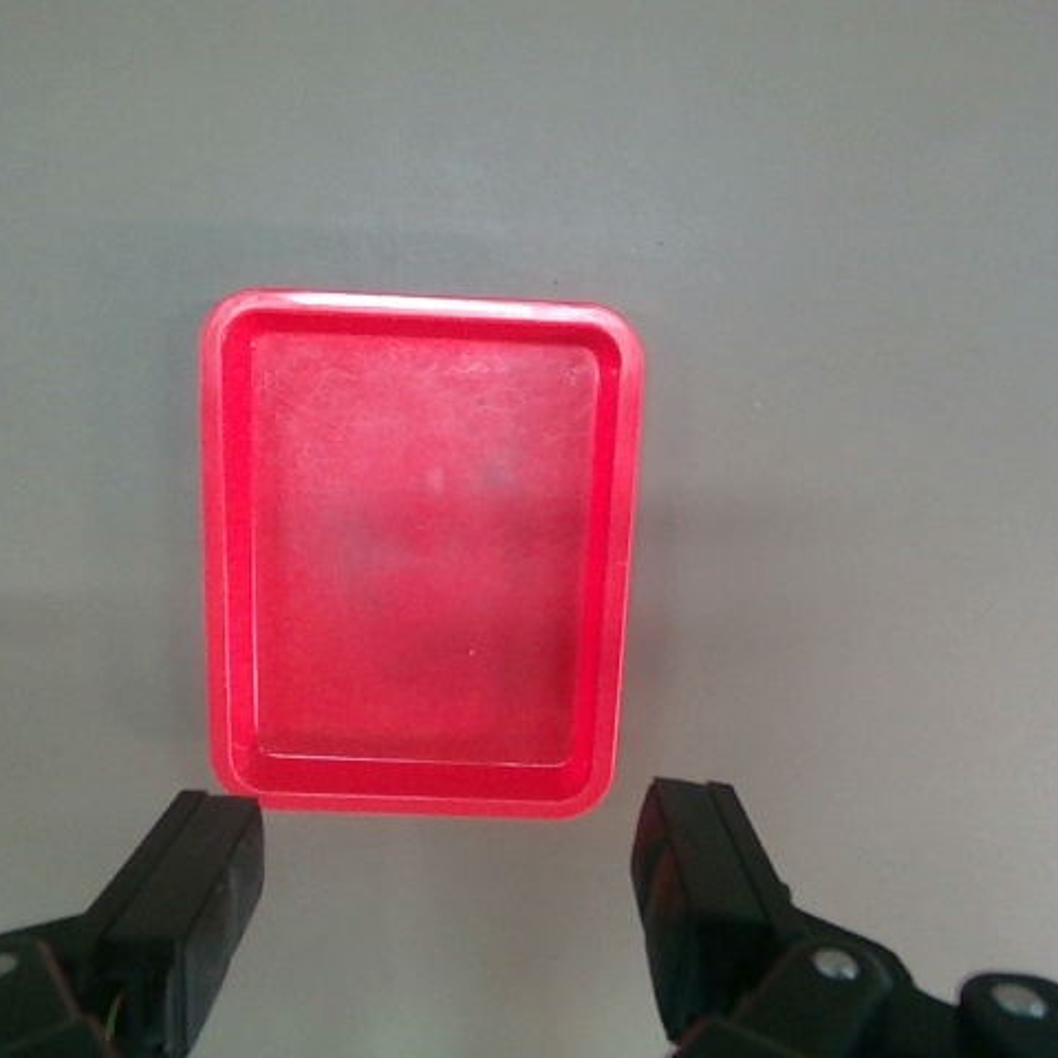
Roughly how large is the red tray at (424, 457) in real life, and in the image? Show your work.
Actual size ≈ 33.0 cm
Edges: (405, 810), (423, 299)
Apparent size = √((423 - 405)² + (810 - 299)²) = 511 px
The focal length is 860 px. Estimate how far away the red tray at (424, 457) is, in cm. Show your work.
Distance from the camera = focal length · actual size / apparent size = 860 · 33.0 / 511 = 55.5 cm
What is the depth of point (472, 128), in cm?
51.0
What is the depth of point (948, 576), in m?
0.568
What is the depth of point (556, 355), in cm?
53.4
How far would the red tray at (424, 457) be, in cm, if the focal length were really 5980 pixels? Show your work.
Distance from the camera = focal length · actual size / apparent size = 5980 · 33.0 / 511 = 386.2 cm
